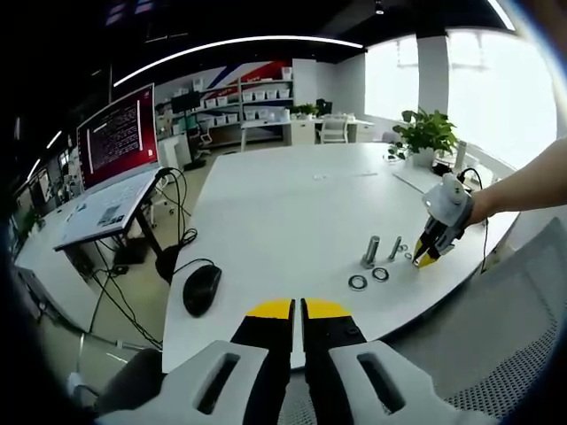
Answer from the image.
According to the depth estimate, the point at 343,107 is 4.6 m from the camera.
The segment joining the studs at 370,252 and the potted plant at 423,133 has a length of 0.9 m.
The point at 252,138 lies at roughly 4.7 m from the camera.
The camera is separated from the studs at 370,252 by 0.3 m.
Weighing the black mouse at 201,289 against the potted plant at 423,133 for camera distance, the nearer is the black mouse.
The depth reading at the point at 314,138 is 3.0 m.
